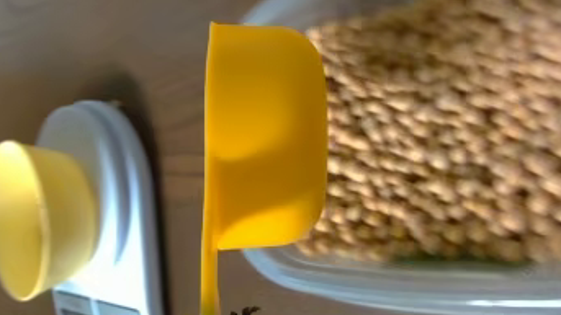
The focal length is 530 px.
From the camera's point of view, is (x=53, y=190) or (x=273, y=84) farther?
(x=53, y=190)

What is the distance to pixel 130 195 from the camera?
14.37 inches

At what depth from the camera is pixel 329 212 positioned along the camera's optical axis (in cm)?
21.2

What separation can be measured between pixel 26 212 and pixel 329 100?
1.040 ft

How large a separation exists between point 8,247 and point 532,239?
1.253 ft

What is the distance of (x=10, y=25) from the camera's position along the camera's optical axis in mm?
560

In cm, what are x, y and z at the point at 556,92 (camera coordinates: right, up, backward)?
(7.9, 1.9, -16.9)

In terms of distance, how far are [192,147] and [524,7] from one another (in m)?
0.23

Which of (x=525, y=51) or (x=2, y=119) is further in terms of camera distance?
(x=2, y=119)

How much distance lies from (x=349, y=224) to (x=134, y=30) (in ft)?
0.87

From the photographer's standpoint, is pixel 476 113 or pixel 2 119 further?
pixel 2 119

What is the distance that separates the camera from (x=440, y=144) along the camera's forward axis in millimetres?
193

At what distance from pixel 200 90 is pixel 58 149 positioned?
137mm

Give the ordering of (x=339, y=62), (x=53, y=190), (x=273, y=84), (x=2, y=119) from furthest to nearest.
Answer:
(x=2, y=119) > (x=53, y=190) > (x=339, y=62) > (x=273, y=84)

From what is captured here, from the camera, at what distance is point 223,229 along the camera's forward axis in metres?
0.13

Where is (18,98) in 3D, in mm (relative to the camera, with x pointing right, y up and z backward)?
(-288, 66, -553)

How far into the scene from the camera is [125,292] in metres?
0.38

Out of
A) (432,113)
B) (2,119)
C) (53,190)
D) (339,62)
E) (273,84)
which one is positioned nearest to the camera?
(273,84)

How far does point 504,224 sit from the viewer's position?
0.17 m

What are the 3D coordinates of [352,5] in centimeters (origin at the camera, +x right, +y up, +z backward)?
(2.5, 5.6, -20.5)

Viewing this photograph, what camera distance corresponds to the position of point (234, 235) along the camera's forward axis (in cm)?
13.1

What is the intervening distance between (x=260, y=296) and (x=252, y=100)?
0.21 metres

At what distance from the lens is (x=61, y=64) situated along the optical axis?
481 mm
